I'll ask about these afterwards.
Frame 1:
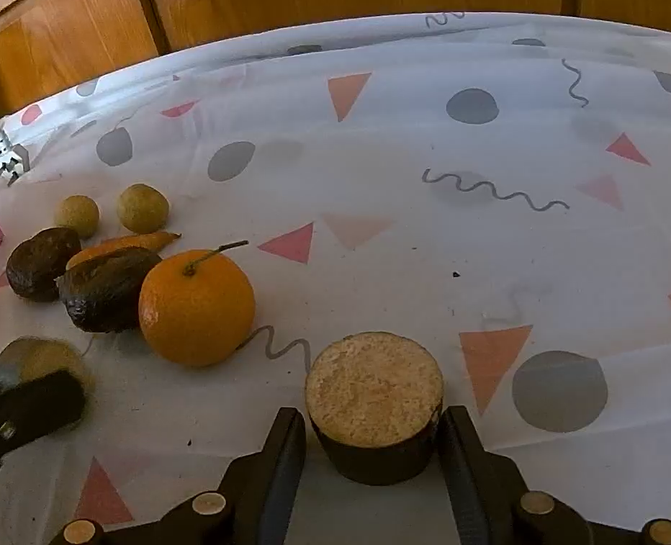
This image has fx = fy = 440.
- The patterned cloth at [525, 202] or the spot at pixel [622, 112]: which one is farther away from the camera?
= spot at pixel [622, 112]
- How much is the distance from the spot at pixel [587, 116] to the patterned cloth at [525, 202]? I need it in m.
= 0.096
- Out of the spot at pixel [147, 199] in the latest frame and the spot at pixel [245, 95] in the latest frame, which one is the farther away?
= spot at pixel [245, 95] in the latest frame
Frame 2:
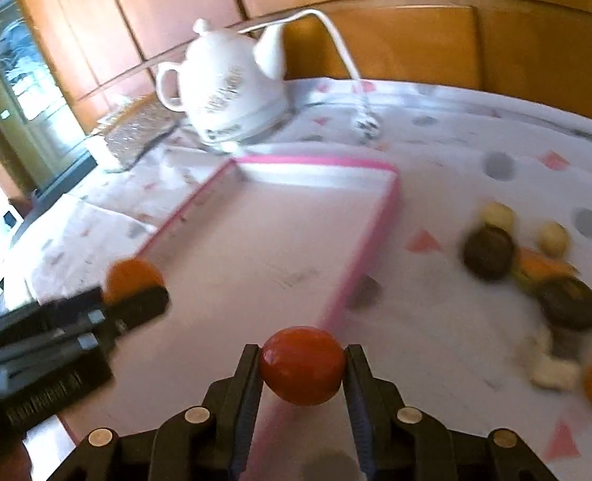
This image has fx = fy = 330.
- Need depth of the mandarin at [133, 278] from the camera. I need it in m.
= 0.162
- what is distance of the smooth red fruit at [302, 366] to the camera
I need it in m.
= 0.097
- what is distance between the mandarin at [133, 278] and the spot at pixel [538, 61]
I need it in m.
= 0.471
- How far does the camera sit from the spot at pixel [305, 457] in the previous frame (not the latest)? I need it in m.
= 0.119
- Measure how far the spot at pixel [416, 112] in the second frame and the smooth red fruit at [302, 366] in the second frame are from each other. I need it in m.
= 0.384
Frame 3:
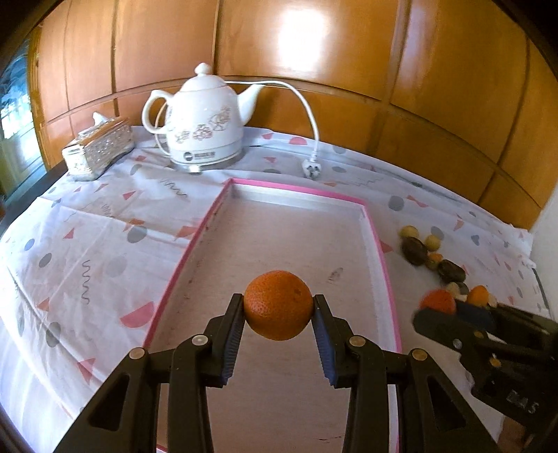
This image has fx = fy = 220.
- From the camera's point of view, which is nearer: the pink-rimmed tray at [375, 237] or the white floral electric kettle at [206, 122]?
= pink-rimmed tray
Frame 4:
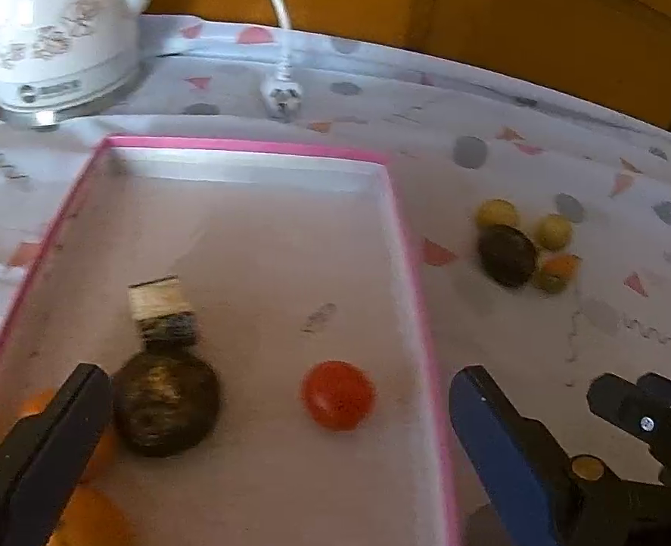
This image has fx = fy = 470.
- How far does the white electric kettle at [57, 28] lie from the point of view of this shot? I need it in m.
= 0.272
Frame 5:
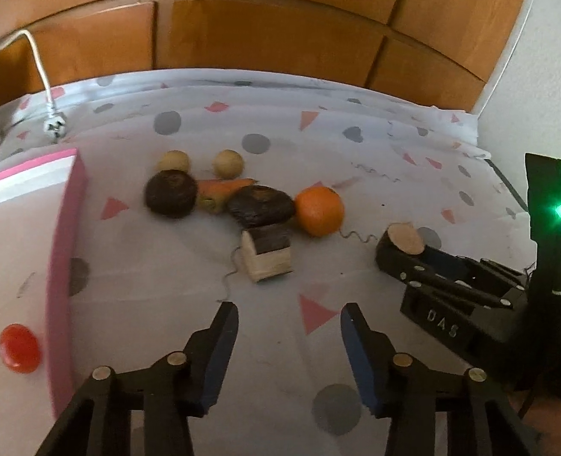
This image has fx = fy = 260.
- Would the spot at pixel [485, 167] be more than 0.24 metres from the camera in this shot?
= yes
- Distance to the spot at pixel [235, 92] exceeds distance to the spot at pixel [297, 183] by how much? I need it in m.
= 0.098
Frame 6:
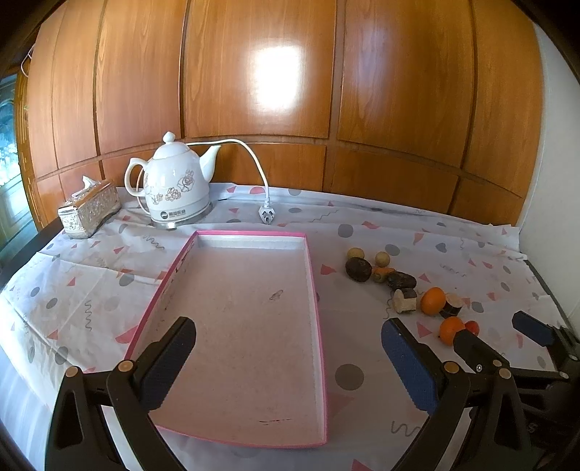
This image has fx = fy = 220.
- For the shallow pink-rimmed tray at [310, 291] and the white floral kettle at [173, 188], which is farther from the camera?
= white floral kettle
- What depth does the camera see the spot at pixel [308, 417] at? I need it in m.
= 0.156
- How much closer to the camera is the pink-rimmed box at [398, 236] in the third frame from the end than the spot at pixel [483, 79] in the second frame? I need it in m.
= 0.090
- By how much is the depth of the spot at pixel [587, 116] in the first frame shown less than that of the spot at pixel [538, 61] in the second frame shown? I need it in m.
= 0.054
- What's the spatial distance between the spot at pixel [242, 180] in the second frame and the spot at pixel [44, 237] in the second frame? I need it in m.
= 0.453
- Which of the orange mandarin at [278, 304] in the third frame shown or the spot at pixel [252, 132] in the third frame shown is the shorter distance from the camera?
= orange mandarin at [278, 304] in the third frame shown
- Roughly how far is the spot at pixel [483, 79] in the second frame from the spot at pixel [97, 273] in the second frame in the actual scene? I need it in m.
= 0.542
